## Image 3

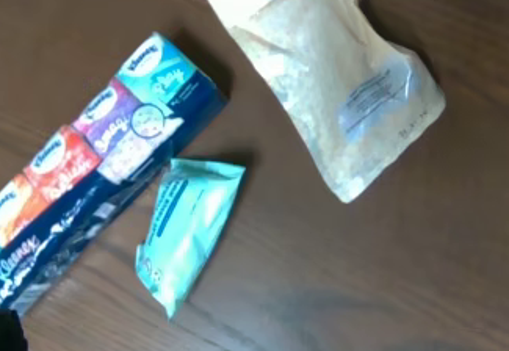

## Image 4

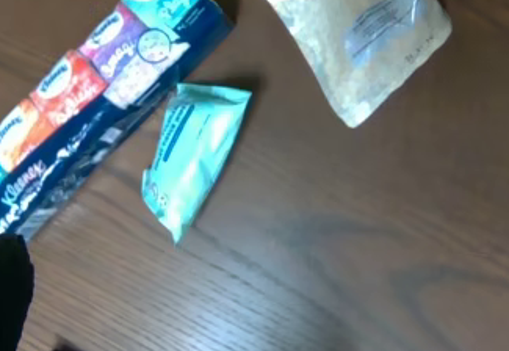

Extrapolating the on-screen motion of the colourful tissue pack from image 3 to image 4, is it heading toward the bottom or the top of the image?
The top
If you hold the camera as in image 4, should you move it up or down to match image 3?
Up
